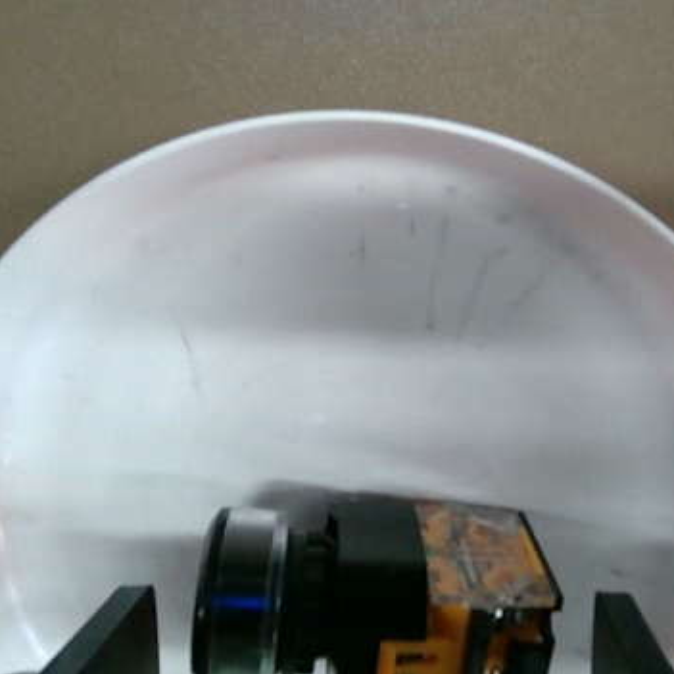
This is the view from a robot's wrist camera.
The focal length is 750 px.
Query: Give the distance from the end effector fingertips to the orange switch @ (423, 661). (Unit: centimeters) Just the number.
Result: 2.7
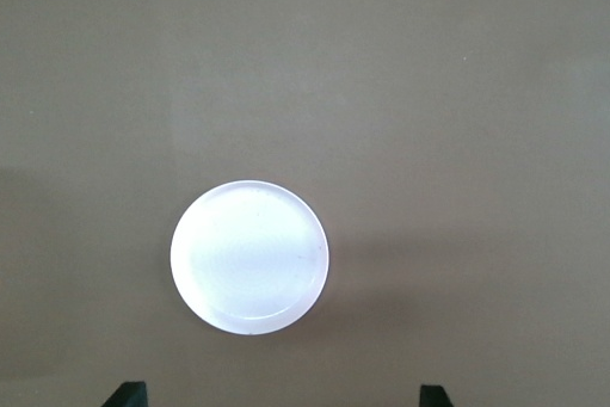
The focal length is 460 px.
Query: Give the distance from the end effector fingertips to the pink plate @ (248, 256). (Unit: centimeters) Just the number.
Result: 40.2
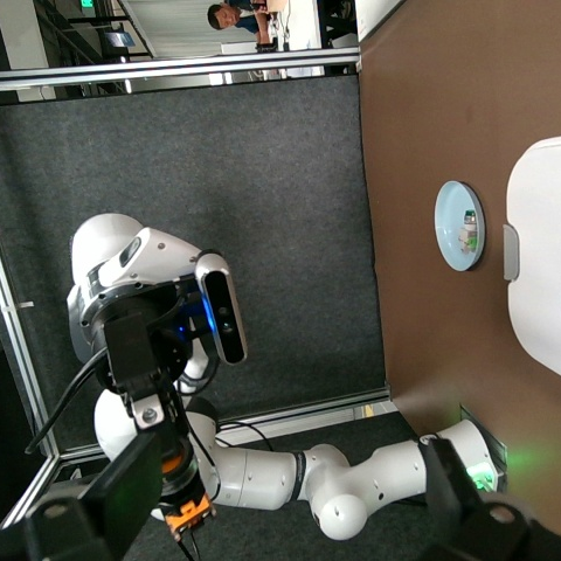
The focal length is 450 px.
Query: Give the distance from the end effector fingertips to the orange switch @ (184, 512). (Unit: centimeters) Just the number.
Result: 25.4
